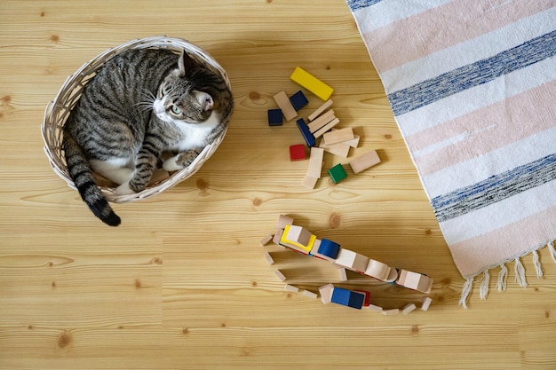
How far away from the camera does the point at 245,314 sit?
1.44 meters

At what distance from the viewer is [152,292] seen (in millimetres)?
1452

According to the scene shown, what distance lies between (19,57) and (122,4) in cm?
34

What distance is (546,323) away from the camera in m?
1.43

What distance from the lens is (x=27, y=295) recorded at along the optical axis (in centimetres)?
146

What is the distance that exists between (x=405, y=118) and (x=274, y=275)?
1.90 feet

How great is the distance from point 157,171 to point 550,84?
1.14 m

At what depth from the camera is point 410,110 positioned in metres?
1.49

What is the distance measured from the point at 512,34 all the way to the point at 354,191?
0.65 metres

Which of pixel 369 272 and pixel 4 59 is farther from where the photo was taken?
pixel 4 59

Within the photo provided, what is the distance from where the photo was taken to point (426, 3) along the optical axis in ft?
5.04

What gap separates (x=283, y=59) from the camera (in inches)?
60.1

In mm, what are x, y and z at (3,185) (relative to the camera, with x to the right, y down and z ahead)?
(-781, 0, 1487)

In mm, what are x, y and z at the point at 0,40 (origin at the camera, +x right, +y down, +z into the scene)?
(-825, -430, 1550)

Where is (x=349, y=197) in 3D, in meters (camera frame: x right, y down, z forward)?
(0.20, 0.04, 1.47)

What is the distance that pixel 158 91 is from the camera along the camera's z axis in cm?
131

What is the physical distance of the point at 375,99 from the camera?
4.96ft

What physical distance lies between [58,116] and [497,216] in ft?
4.01

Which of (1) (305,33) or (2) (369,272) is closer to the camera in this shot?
(2) (369,272)

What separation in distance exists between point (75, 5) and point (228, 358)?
1.12 metres
